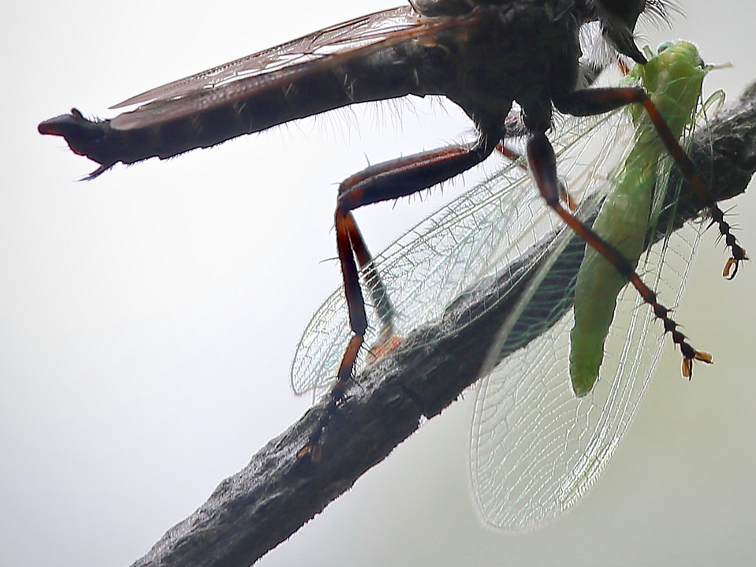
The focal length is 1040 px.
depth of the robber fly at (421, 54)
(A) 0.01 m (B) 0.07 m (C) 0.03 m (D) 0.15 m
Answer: C
